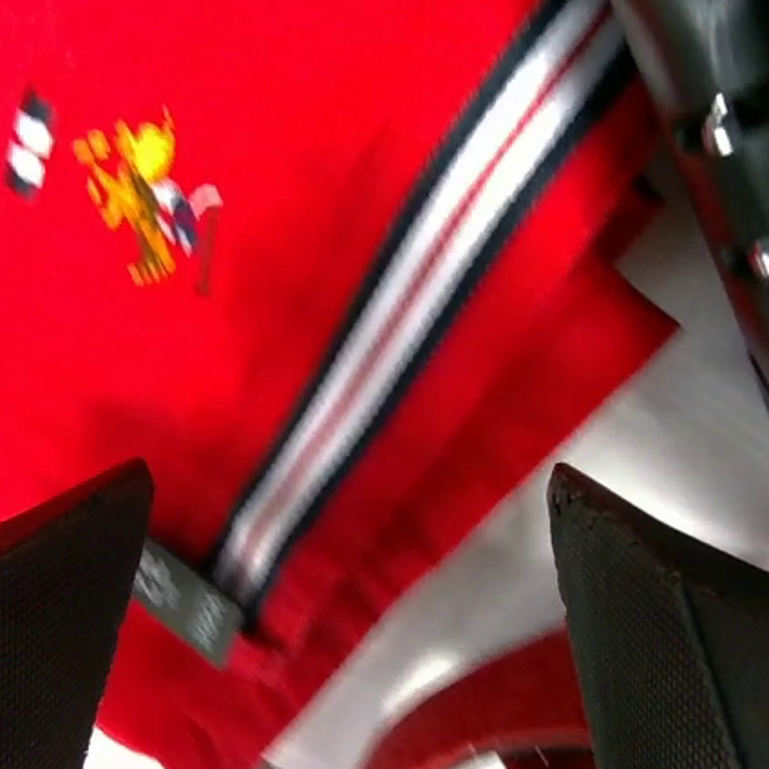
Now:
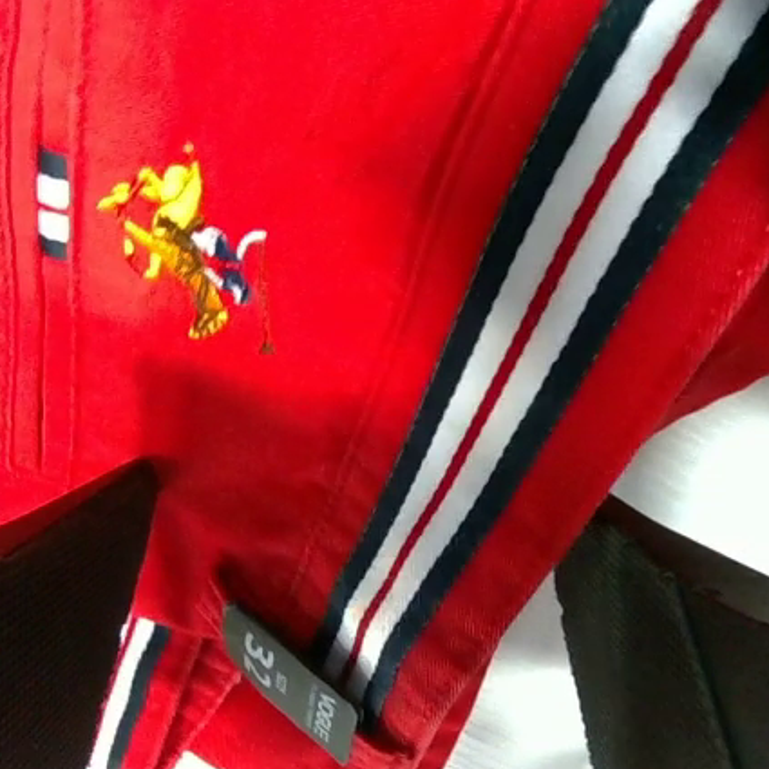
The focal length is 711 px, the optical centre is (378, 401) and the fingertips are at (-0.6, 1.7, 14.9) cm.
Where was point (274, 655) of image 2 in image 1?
[168, 571]
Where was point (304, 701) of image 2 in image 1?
[191, 609]
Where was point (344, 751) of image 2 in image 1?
[223, 654]
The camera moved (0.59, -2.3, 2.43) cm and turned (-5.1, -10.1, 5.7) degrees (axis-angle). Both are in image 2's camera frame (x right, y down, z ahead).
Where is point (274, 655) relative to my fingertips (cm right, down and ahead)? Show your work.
Match in image 1: (168, 571)
Lens distortion: small
Corrected for the turn = (168, 571) rotated by (5.1, 10.1, -5.7) degrees = (315, 514)
Disparity in y = 514 - 655 = -141 px
Pixels from centre = 514 - 401 = 113 px
Depth = (focal length × move down - pixels from centre × move ahead) / disparity = (711 × (-2.3) - 113 × 2.43) / (-141) = (-1635.3 - 274.59) / (-141) = -1909.89 / (-141) = 13.5 cm
Right of the camera = (x - centre x) × depth / focal length = (274 - 378) × 13.5 / 711 = -2.0 cm
Down from the camera = (y - centre y) × depth / focal length = (655 - 401) × 13.5 / 711 = 4.8 cm
Offset = (right, down, depth) - fingertips = (-2.0, 4.8, 13.5) - (-0.6, 1.7, 14.9) = (-1.4, 3.1, -1.4) cm
Between the fingers? maybe
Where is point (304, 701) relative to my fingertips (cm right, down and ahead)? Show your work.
Match in image 1: (191, 609)
Lens distortion: small
Corrected for the turn = (191, 609) rotated by (5.1, 10.1, -5.7) degrees = (340, 548)
Disparity in y = 548 - 701 = -153 px
Pixels from centre = 548 - 401 = 147 px
Depth = (focal length × move down - pixels from centre × move ahead) / disparity = (711 × (-2.3) - 147 × 2.43) / (-153) = (-1635.3 - 357.21) / (-153) = -1992.51 / (-153) = 13.0 cm
Right of the camera = (x - centre x) × depth / focal length = (304 - 378) × 13.0 / 711 = -1.4 cm
Down from the camera = (y - centre y) × depth / focal length = (701 - 401) × 13.0 / 711 = 5.5 cm
Offset = (right, down, depth) - fingertips = (-1.4, 5.5, 13.0) - (-0.6, 1.7, 14.9) = (-0.8, 3.8, -1.9) cm
Between the fingers? maybe
